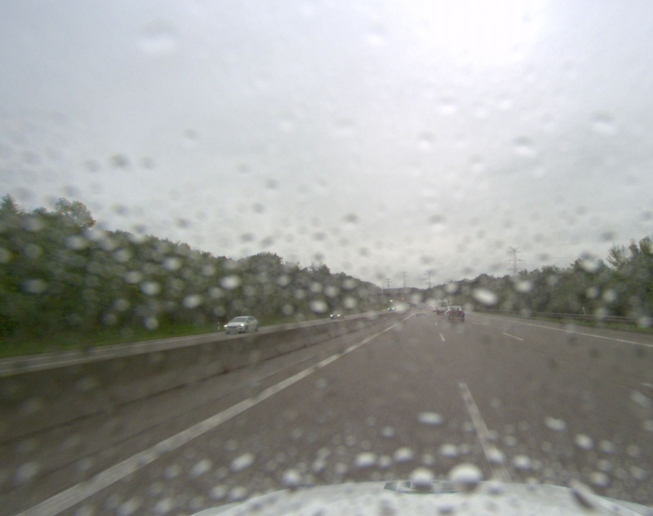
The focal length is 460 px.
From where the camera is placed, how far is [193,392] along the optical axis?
9403 millimetres

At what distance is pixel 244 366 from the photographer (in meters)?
13.0

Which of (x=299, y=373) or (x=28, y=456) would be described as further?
(x=299, y=373)

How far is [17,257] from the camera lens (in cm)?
4046

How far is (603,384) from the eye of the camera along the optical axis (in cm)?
794

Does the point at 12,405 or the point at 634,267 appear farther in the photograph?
the point at 634,267

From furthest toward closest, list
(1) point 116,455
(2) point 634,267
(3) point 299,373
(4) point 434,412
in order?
(2) point 634,267 > (3) point 299,373 > (4) point 434,412 > (1) point 116,455

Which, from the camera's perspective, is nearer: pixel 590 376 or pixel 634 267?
pixel 590 376

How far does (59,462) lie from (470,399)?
17.8ft

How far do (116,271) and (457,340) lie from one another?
42.0 metres

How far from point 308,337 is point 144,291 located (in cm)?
3468

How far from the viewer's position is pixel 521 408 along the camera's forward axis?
633 cm

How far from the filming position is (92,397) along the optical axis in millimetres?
7772

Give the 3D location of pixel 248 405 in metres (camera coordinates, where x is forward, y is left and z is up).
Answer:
(7.72, 1.19, -2.38)

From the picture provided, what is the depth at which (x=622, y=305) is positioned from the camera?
107 feet

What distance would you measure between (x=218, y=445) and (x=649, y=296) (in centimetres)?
3120

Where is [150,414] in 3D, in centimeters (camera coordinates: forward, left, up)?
(734, 252, -233)

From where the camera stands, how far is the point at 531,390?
7583mm

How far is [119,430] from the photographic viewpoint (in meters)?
6.55

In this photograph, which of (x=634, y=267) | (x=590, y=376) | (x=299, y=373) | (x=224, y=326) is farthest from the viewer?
(x=224, y=326)

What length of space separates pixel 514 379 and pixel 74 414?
7527mm

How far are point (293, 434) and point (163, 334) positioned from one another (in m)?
45.8

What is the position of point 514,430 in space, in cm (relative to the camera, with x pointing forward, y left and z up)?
(517, -230, -207)
